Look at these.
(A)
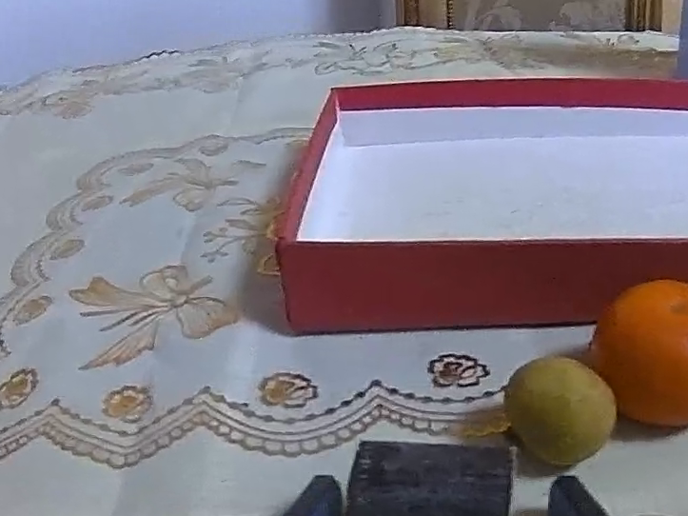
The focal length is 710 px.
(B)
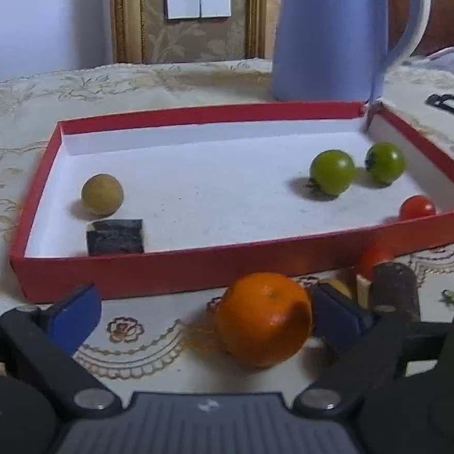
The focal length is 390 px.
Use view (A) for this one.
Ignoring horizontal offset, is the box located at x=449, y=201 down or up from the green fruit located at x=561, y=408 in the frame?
Up.
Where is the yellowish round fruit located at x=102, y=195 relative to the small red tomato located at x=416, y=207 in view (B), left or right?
Left.
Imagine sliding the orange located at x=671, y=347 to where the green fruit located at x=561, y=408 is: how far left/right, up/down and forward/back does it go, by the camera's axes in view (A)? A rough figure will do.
Left: 3 cm; down: 1 cm; back: 1 cm.
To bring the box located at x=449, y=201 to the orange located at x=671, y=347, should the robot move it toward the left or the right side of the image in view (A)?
Right.
